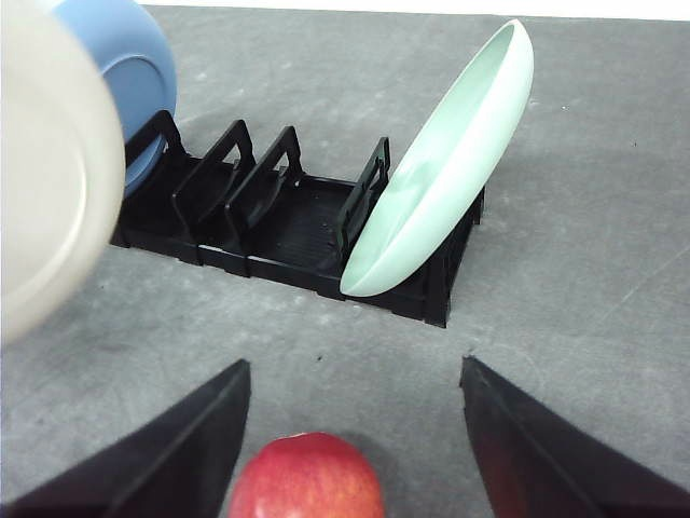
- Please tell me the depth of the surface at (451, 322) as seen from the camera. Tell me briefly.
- About 356 millimeters from the camera.
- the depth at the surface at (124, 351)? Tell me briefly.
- Looks like 380 millimeters.
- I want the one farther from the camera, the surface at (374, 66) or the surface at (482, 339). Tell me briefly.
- The surface at (374, 66), by depth.
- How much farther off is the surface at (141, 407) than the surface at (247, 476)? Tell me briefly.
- Close to 105 millimeters.
